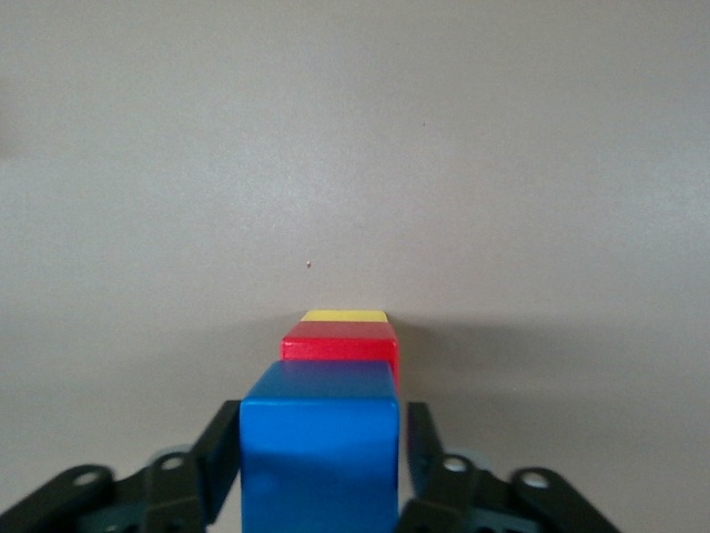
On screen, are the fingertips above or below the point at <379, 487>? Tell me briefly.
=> The fingertips appear above the point at <379, 487> in the picture.
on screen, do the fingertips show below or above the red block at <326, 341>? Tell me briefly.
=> The fingertips appear below the red block at <326, 341> in the picture.
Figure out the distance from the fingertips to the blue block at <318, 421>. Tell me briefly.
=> From the end effector fingertips to the blue block at <318, 421> it is 3.5 cm.
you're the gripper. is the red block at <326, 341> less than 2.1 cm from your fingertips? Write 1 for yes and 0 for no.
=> 0
